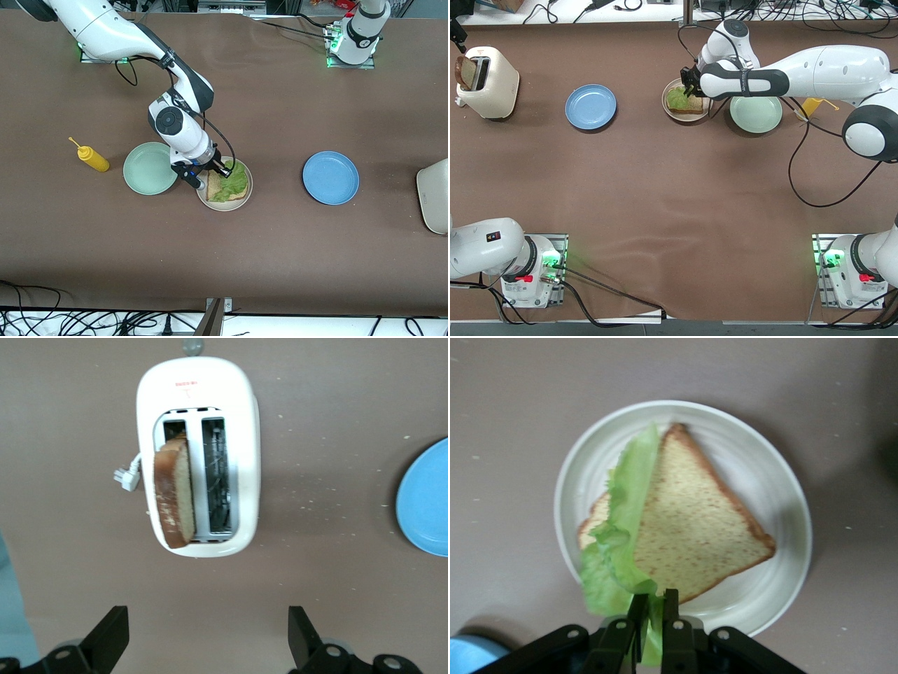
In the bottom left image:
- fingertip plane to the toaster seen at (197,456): 14.1 cm
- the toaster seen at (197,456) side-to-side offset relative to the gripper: left: 2.1 cm
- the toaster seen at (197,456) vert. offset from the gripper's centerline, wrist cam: up: 10.8 cm
